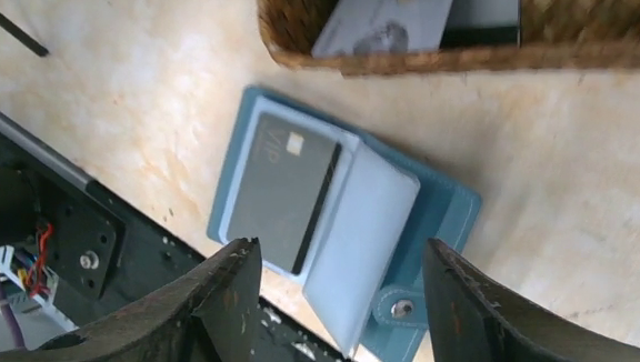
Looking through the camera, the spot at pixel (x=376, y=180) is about 24.0 centimeters away.
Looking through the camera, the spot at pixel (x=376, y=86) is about 26.1 centimeters away.
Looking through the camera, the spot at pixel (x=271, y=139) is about 28.0 centimeters away.
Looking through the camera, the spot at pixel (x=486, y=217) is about 24.5 centimeters away.
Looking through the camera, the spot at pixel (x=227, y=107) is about 30.7 centimeters away.
